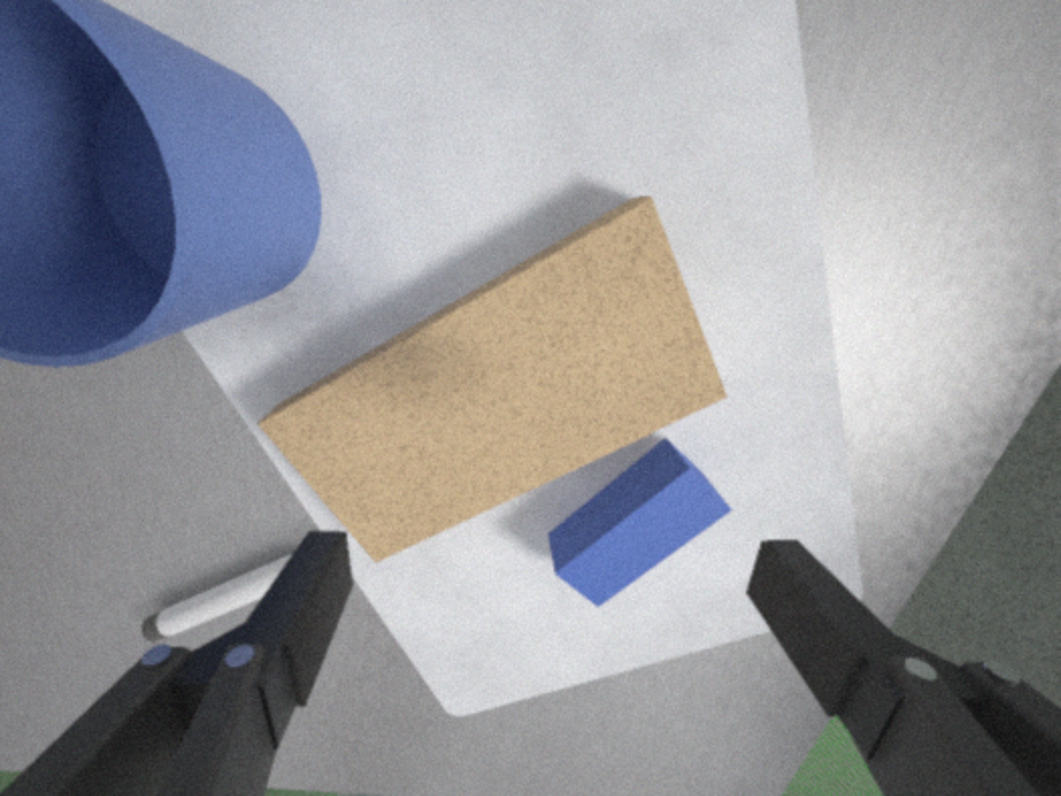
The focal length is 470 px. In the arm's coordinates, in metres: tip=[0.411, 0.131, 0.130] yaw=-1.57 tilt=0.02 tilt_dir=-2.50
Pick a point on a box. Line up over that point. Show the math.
Box: at (506, 386)
Where the gripper would land: (528, 422)
Error right in the image ≈ -0.011 m
Error up in the image ≈ 0.017 m
Image right, in the arm's axes = (cos(yaw), sin(yaw)) = (cos(-1.57), sin(-1.57)) = (0.001, -1.000)
Image up, in the arm's axes = (-sin(yaw), cos(yaw)) = (1.000, 0.001)
Move = error right × image right + error up × image up = -0.011 × (0.001, -1.000) + 0.017 × (1.000, 0.001) = (0.017, 0.011) m
New position = tip + move = (0.411, 0.131) + (0.017, 0.011) = (0.428, 0.142) m
Length of the move = √(0.017² + 0.011²) = 0.02025 m
Lined up already (within 0.02 m)? 0.02025 ≥ 0.02, so no
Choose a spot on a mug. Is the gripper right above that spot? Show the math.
Mug: at (89, 170)
Where the gripper would land: (528, 422)
Error right in the image ≈ -0.177 m
Error up in the image ≈ 0.099 m
Image right, in the arm's axes = (cos(yaw), sin(yaw)) = (cos(-1.57), sin(-1.57)) = (0.001, -1.000)
Image up, in the arm's axes = (-sin(yaw), cos(yaw)) = (1.000, 0.001)
Move = error right × image right + error up × image up = -0.177 × (0.001, -1.000) + 0.099 × (1.000, 0.001) = (0.099, 0.177) m
New position = tip + move = (0.411, 0.131) + (0.099, 0.177) = (0.510, 0.308) m
Length of the move = √(0.099² + 0.177²) = 0.203 m
Lined up (within 0.02 m)? 0.203 ≥ 0.02, so no
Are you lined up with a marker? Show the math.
Marker: at (211, 603)
Where the gripper would land: (528, 422)
Error right in the image ≈ -0.176 m
Error up in the image ≈ -0.121 m
Image right, in the arm's axes = (cos(yaw), sin(yaw)) = (cos(-1.57), sin(-1.57)) = (0.001, -1.000)
Image up, in the arm's axes = (-sin(yaw), cos(yaw)) = (1.000, 0.001)
Move = error right × image right + error up × image up = -0.176 × (0.001, -1.000) + (-0.121) × (1.000, 0.001) = (-0.121, 0.176) m
New position = tip + move = (0.411, 0.131) + (-0.121, 0.176) = (0.290, 0.307) m
Length of the move = √((-0.121)² + 0.176²) = 0.214 m
Lined up (within 0.02 m)? 0.214 ≥ 0.02, so no
